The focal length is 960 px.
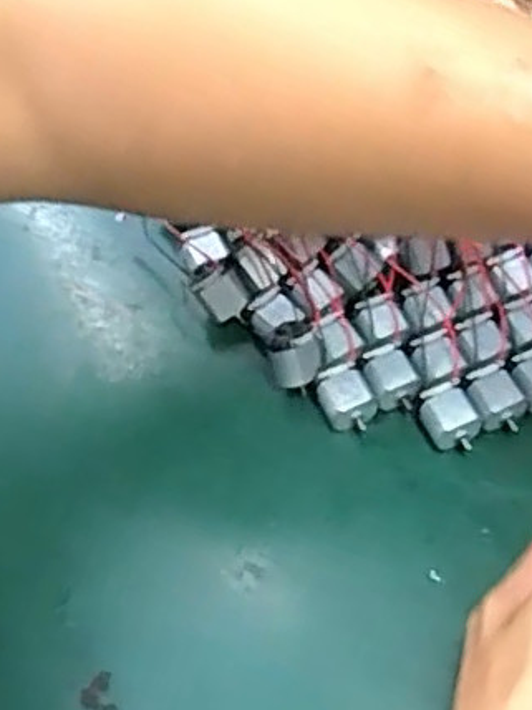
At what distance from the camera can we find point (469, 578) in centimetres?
33.1

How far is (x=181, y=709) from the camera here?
31.4 centimetres

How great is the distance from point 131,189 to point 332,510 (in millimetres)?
137

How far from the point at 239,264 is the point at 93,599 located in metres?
0.146

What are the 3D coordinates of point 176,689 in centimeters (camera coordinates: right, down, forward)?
(-3.1, 11.3, 31.9)

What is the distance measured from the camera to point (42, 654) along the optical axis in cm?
32.8

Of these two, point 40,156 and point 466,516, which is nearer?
point 40,156

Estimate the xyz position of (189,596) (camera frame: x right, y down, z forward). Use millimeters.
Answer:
(-28, 87, 342)

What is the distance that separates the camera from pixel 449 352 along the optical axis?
0.375 metres

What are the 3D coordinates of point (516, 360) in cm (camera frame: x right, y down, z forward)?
(9.7, 0.2, 37.0)

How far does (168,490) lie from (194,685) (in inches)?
3.25

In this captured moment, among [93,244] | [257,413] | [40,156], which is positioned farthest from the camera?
[93,244]

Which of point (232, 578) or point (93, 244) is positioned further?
point (93, 244)

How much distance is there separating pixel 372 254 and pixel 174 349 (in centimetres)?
9.2

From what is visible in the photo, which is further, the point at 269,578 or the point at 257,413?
the point at 257,413

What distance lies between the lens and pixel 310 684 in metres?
0.317

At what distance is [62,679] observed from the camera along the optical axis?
32.2 cm

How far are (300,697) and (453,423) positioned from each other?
0.116m

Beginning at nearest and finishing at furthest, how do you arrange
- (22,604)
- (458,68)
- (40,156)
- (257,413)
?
1. (458,68)
2. (40,156)
3. (22,604)
4. (257,413)

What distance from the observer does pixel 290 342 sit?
0.370m

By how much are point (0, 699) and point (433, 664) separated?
0.146 meters

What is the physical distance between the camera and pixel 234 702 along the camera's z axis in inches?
12.41

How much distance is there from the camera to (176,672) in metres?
0.323
